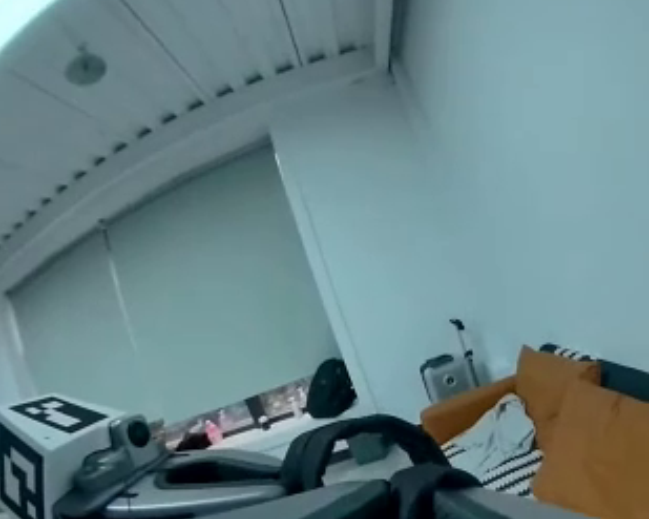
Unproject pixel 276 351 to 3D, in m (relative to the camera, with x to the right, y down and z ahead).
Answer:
(-0.436, 0.785, 2.728)

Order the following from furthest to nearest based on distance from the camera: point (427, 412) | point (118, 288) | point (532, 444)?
point (118, 288) > point (427, 412) > point (532, 444)

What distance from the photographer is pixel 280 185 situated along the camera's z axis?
9.476ft

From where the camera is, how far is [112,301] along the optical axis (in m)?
3.09

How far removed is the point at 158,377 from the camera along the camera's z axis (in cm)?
289.5

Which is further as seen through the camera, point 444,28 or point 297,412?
point 297,412

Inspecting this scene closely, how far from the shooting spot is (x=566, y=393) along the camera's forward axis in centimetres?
77.3

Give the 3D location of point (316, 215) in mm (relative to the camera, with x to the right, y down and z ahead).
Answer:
(-70, -347, 2584)

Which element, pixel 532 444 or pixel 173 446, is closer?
pixel 532 444

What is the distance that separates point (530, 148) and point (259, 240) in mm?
2246

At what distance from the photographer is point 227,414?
110.52 inches

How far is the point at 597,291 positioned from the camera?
2.752ft

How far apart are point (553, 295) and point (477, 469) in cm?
81.3

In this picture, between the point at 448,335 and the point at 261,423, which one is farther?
the point at 261,423

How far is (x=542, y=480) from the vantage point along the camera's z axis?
2.204 ft

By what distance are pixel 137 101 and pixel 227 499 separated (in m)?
3.08

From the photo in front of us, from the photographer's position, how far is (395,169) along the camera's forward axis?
250.3 cm

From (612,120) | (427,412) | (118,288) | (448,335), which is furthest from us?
(118,288)

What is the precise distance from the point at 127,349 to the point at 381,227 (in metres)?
2.70

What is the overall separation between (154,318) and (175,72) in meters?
2.08

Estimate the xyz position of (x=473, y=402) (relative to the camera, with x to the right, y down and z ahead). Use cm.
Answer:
(69.9, 67.7, 130.4)

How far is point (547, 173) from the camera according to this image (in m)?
1.02

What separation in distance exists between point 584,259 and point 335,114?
7.513 ft
